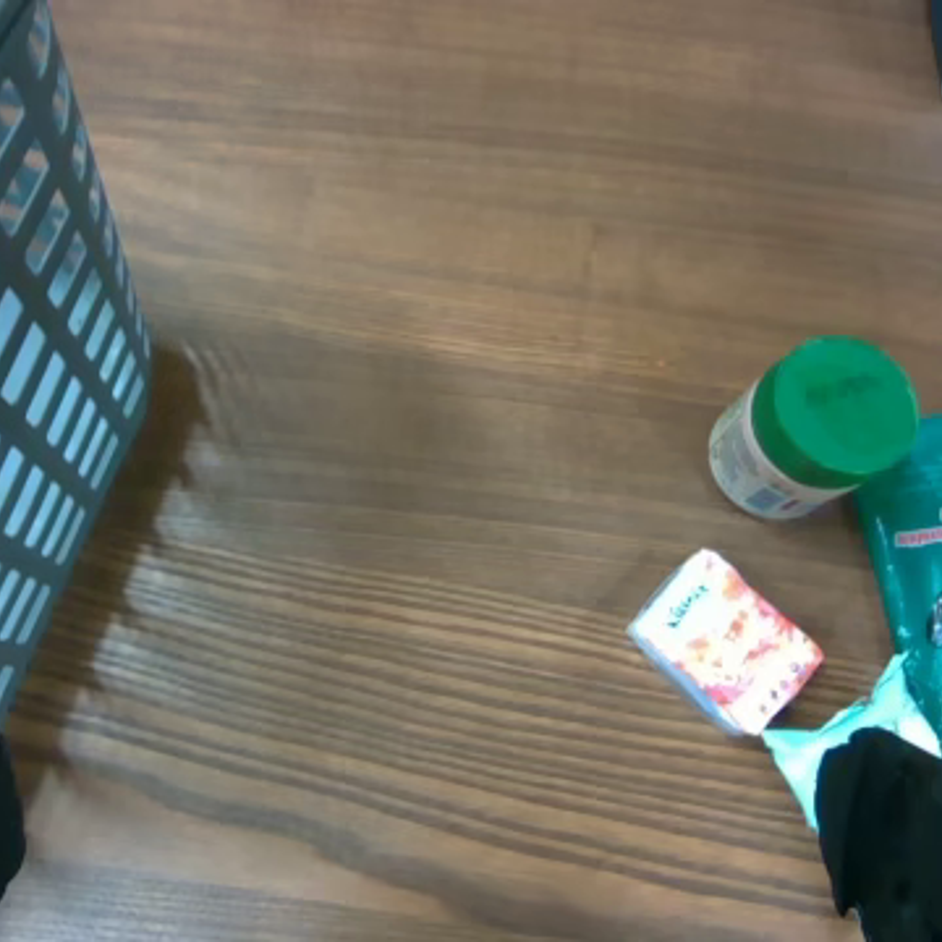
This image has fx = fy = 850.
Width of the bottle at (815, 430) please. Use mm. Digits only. 63
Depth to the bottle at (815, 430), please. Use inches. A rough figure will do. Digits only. 14
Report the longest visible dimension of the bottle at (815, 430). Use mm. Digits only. 98
